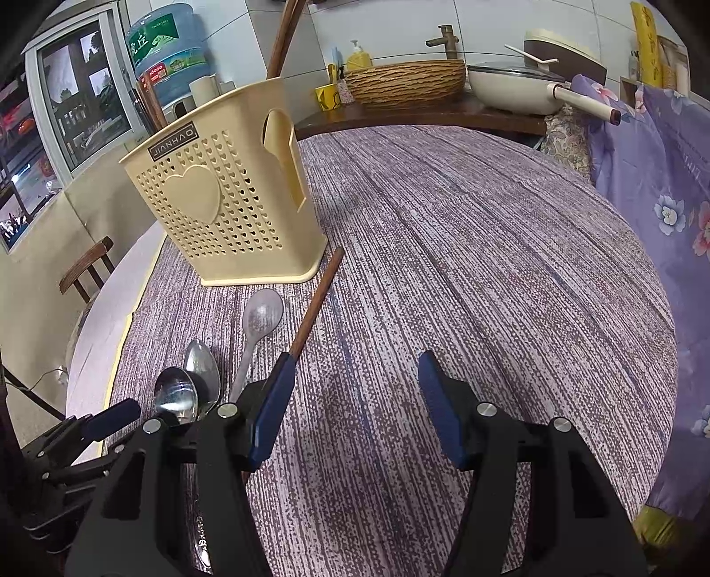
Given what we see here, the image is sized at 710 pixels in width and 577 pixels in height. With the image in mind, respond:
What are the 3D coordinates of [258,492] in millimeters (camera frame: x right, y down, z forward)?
(-53, 113, 111)

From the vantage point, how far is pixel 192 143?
5.25 inches

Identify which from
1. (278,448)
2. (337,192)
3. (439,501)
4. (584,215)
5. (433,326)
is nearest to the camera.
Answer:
(439,501)

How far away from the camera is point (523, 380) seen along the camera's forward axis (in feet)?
0.415

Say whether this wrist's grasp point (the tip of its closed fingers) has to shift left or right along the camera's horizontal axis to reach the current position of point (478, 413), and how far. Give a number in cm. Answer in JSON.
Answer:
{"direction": "right", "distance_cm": 3.7}

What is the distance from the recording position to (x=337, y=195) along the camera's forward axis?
0.315 m

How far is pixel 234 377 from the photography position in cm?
16.8

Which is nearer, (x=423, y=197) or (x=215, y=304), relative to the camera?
(x=215, y=304)

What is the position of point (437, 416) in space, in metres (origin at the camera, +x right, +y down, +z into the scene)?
(0.029, 0.046, 0.087)

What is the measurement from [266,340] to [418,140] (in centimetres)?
40.3

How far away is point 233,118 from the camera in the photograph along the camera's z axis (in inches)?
4.76

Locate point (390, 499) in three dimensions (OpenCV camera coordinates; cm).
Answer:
(1.7, 10.2, 10.1)

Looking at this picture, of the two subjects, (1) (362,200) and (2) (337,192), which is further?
(2) (337,192)

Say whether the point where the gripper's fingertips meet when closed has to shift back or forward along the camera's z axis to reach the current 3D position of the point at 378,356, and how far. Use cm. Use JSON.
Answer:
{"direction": "forward", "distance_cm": 3.1}

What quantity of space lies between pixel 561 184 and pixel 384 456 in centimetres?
34.9

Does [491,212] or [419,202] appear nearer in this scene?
[491,212]

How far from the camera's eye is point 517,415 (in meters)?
0.114

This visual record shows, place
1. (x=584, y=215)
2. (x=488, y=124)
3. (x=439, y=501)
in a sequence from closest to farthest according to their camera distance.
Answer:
1. (x=439, y=501)
2. (x=584, y=215)
3. (x=488, y=124)

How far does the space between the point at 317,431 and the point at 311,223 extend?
0.158 metres

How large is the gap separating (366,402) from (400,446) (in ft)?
0.105

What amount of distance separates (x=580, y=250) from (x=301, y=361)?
0.243 meters

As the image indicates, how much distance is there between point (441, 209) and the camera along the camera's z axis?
0.253 meters

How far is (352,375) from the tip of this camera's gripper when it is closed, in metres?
0.030

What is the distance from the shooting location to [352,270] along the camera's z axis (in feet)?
0.716

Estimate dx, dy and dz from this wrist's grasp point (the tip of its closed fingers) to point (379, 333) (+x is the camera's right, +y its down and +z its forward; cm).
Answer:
(1.4, -0.7, 4.2)

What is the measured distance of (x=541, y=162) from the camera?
29.8cm

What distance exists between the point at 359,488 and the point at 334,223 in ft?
0.760
